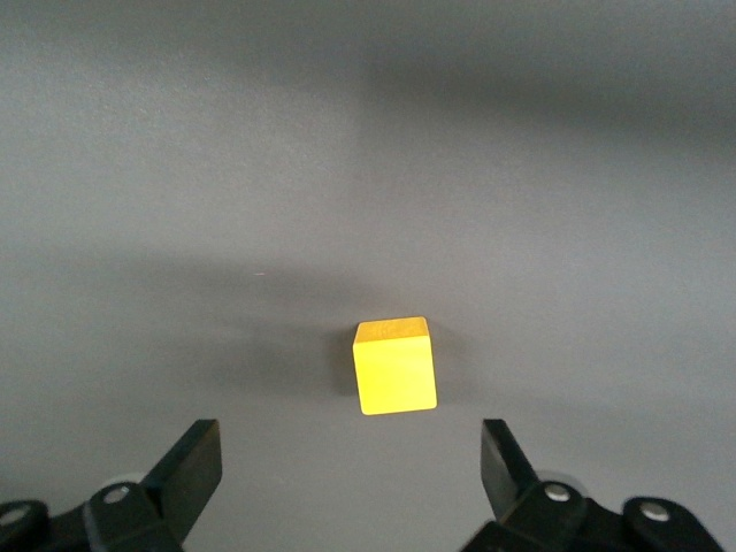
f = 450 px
[request] To pick up the block, how wide is it across?
[reply] It's about 5.0cm across.
